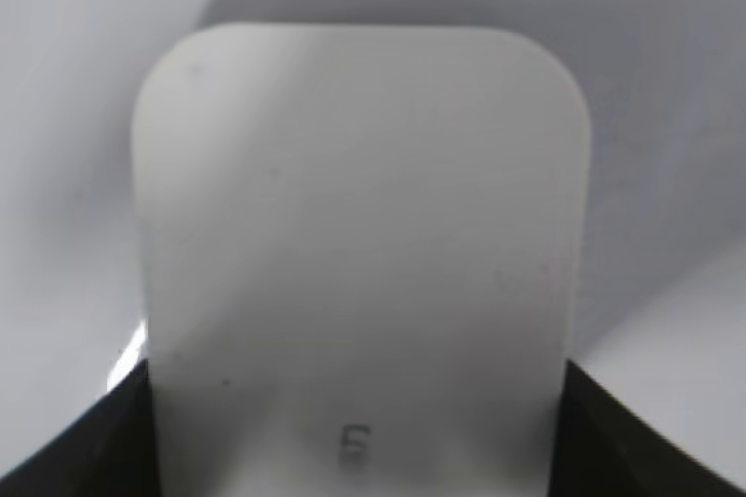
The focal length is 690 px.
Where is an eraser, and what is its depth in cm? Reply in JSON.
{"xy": [356, 268], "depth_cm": 10.0}
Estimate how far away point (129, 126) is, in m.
0.13
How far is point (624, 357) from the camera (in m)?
0.15
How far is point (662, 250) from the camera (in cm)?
14.1
